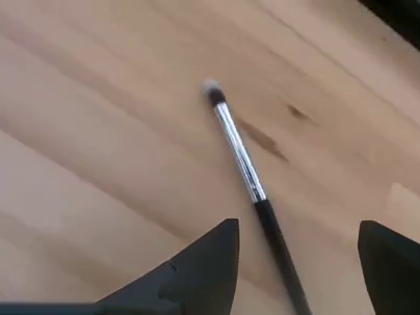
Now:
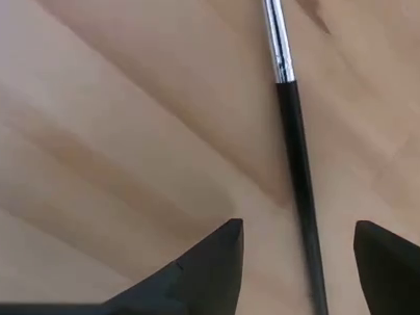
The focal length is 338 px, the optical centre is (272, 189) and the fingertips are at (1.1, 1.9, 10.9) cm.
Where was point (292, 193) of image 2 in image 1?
[282, 284]
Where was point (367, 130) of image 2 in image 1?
[334, 224]
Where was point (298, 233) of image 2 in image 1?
[291, 309]
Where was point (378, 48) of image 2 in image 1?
[327, 164]
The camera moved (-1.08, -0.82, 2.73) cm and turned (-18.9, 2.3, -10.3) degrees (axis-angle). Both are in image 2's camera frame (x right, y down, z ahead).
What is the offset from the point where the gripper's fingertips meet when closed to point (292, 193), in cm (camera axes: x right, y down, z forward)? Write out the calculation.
In image 1: (282, 284)
Lens distortion: small
Without the rotation = (282, 284) rotated by (18.9, -2.3, 10.3) degrees = (262, 170)
Shift in x = 262 - 292 = -30 px
Pixels from centre = 262 - 272 = -10 px
Depth = (focal length × move right - pixels from centre × move ahead) / shift = (338 × (-1.08) - (-10) × 2.73) / (-30) = (-365.04 - (-27.3)) / (-30) = -337.74 / (-30) = 11.3 cm
Right of the camera = (x - centre x) × depth / focal length = (292 - 272) × 11.3 / 338 = 0.7 cm
Down from the camera = (y - centre y) × depth / focal length = (193 - 189) × 11.3 / 338 = 0.1 cm
Offset = (right, down, depth) - fingertips = (0.7, 0.1, 11.3) - (1.1, 1.9, 10.9) = (-0.4, -1.8, 0.4) cm
Is that point where the fingertips would close? maybe
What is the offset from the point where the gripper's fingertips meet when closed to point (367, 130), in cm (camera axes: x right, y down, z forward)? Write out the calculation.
In image 1: (334, 224)
Lens distortion: small
Without the rotation = (334, 224) rotated by (18.9, -2.3, 10.3) degrees = (324, 121)
Shift in x = 324 - 367 = -43 px
Pixels from centre = 324 - 272 = 52 px
Depth = (focal length × move right - pixels from centre × move ahead) / shift = (338 × (-1.08) - 52 × 2.73) / (-43) = (-365.04 - 141.96) / (-43) = -507 / (-43) = 11.8 cm
Right of the camera = (x - centre x) × depth / focal length = (367 - 272) × 11.8 / 338 = 3.3 cm
Down from the camera = (y - centre y) × depth / focal length = (130 - 189) × 11.8 / 338 = -2.1 cm
Offset = (right, down, depth) - fingertips = (3.3, -2.1, 11.8) - (1.1, 1.9, 10.9) = (2.2, -4.0, 0.9) cm
Is that point where the fingertips would close? no
